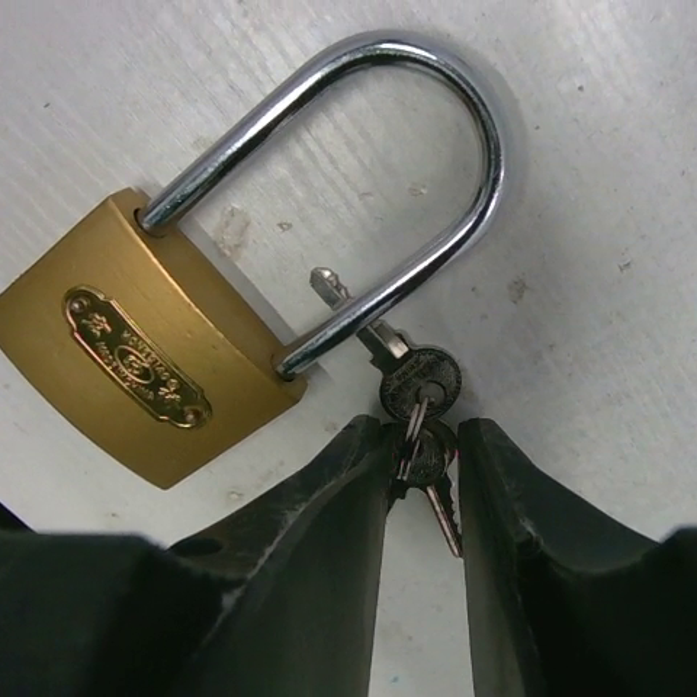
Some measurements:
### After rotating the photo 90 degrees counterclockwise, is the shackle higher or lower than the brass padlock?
higher

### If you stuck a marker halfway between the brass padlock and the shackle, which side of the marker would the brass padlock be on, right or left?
left

